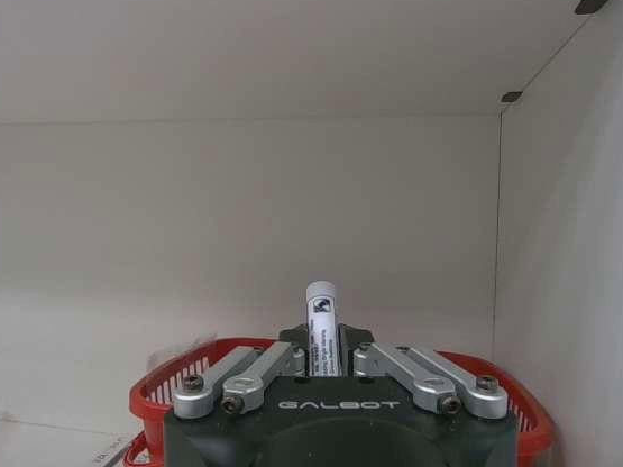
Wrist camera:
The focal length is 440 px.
Distance of point (x=51, y=150) from camera < 40 in? Write 1 for yes and 0 for no.
Answer:
1
If you measured from the camera, how much farther would point (x=232, y=130) be than point (x=606, y=184) (inches)?
Answer:
The depth of point (x=232, y=130) minus the depth of point (x=606, y=184) comes out to 9.3 in.
depth of point (x=5, y=309)
Answer in inches.
Answer:
Point (x=5, y=309) is at a depth of 18.6 in.
Next: point (x=69, y=421) or point (x=546, y=176), which is closer to the camera?
Answer:
Between point (x=69, y=421) and point (x=546, y=176), the one that comes first in depth is point (x=546, y=176).
